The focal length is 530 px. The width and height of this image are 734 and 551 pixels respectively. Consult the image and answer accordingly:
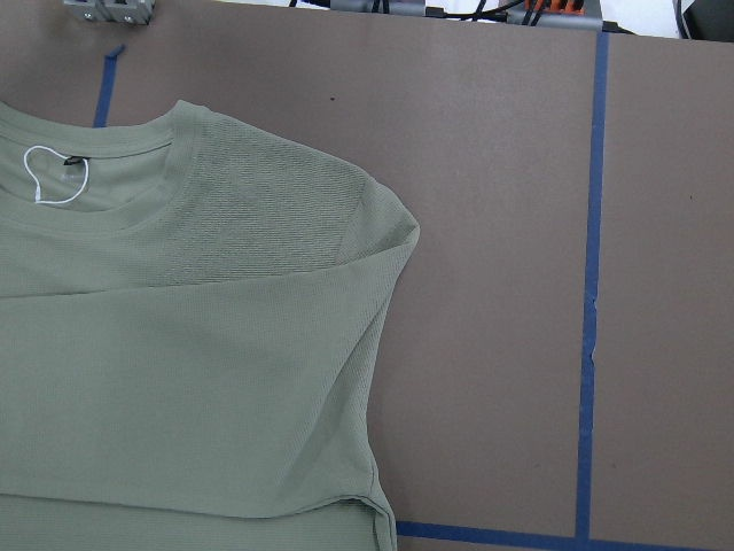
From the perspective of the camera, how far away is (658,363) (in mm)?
396

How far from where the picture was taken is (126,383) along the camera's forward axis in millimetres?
394

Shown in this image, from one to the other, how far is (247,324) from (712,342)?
0.351 meters

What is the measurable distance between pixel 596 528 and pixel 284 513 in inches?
8.76

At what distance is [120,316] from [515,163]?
0.328 meters

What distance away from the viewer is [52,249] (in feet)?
1.353

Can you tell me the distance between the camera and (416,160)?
42.3cm

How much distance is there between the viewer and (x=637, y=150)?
16.61 inches

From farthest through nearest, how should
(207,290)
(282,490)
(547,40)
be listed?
(547,40) → (207,290) → (282,490)

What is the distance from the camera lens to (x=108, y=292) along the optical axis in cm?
40.6

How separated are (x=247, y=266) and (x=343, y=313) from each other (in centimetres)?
8.3

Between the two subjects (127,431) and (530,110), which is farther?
(530,110)

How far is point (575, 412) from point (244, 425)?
24.3 centimetres

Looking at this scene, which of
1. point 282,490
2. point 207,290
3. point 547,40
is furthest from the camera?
point 547,40

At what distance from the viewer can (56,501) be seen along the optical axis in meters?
0.382

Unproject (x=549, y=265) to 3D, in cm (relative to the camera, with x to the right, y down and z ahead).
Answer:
(14.0, -0.6, 40.8)

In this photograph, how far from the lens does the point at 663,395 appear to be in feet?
1.285

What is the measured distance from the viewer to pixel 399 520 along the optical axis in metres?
0.379

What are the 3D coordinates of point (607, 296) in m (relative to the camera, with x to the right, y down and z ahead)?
(0.182, 0.017, 0.404)

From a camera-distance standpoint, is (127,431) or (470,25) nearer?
(127,431)

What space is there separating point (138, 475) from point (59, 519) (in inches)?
2.56

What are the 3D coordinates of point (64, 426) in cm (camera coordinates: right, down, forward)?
(-22.2, 11.2, 38.7)

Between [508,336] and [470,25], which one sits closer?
[508,336]
